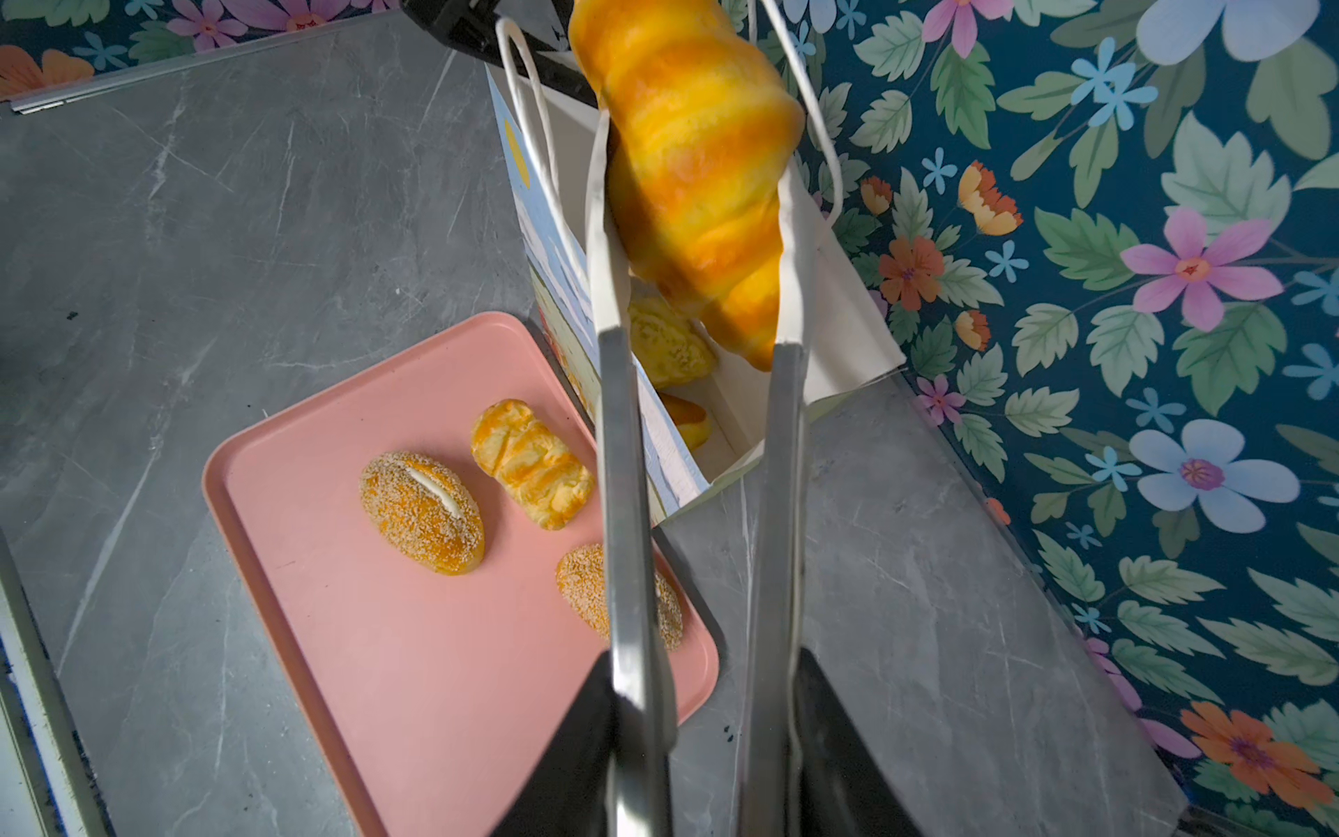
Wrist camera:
[request] Looking at the ridged croissant, would the pastry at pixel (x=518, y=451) have to come closer to the camera or go farther from it to end up there?
[reply] closer
[request] If the robot picked up the pink tray at pixel (x=434, y=669), would it need to carry it left or right to reach the ridged croissant?
[reply] right
[request] If someone slid the pastry over to the ridged croissant, would it travel up or down in the frame?
[reply] up
[request] If the robot picked up the pink tray at pixel (x=434, y=669) and set it down at the ridged croissant, would the object move farther from the camera or closer to the camera?
[reply] closer
[request] To get to the pastry, does the pink tray at pixel (x=434, y=669) need to travel up or down in the frame?
[reply] up
